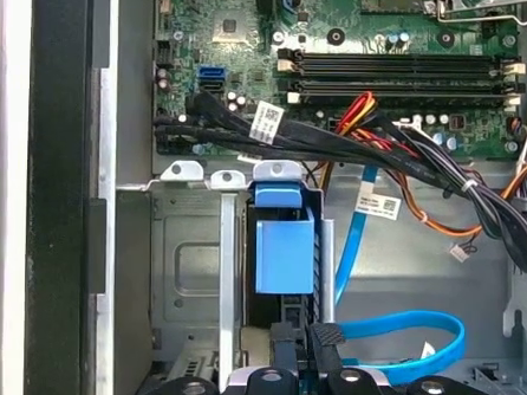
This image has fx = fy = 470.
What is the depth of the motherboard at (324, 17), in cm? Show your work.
Actual size ≈ 23.0 cm
Endpoints: (156, 17), (506, 17)
Size in pixels = 506 − 156 = 350 px
Depth = focal length × actual size ÷ size in pixels = 470 × 23.0 ÷ 350 = 30.9 cm
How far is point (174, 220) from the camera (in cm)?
32.2
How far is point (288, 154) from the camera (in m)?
0.25
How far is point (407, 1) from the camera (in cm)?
31.6
